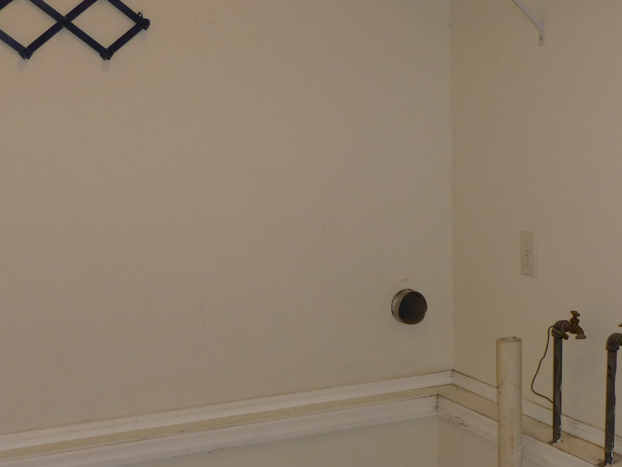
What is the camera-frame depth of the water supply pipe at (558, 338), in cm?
233.5
